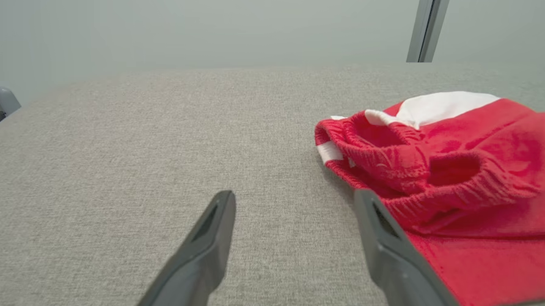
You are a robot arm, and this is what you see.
Query: Is pixel column 358, row 32 more remote from the camera than pixel column 436, row 229? Reply YES or NO.
Result: YES
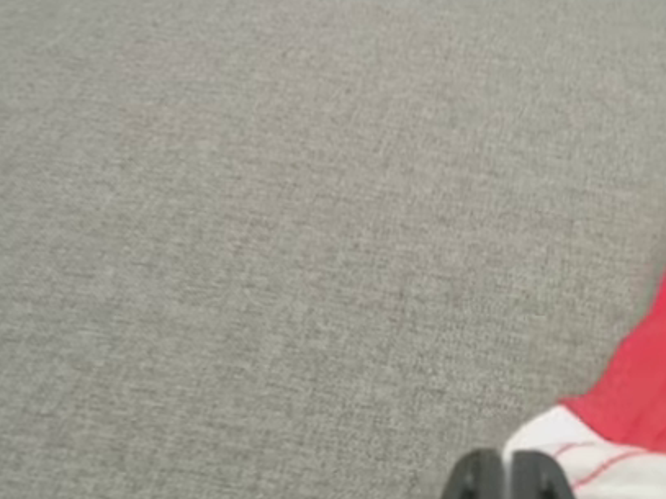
Query: Is pixel column 403, row 69 more remote from the camera than pixel column 545, row 375? Reply YES or NO.
Result: YES
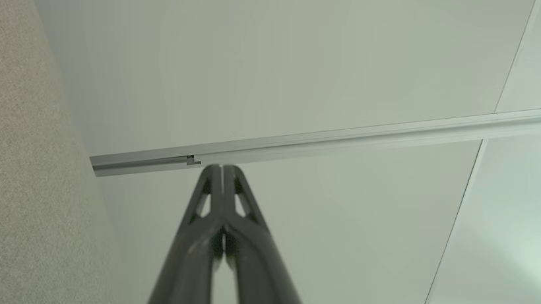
Query: Is pixel column 418, row 20 more remote from the camera than pixel column 87, row 198? Reply YES or NO.
Result: YES
